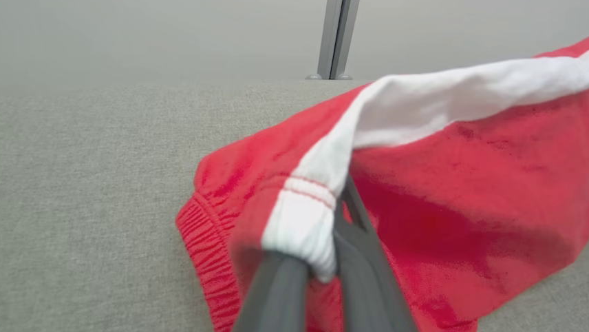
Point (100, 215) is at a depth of 20.4 centimetres.
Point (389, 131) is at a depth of 10.6 centimetres.
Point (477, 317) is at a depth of 16.0 centimetres.
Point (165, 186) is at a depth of 22.5 centimetres.
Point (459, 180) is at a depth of 12.5 centimetres.
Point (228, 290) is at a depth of 15.6 centimetres.
